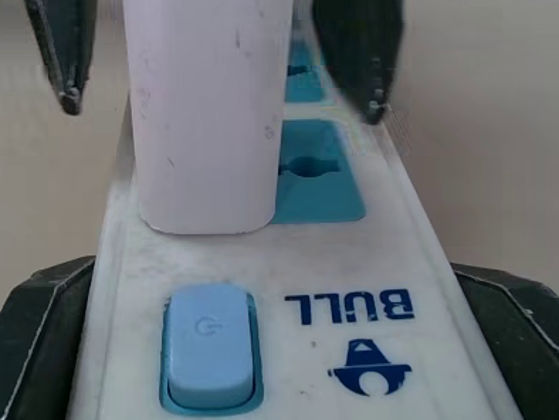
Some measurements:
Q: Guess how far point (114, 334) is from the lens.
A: 7.4cm
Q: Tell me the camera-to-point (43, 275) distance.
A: 8.0cm
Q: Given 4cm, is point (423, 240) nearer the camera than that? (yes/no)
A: no
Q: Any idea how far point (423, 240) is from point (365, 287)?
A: 1.5cm
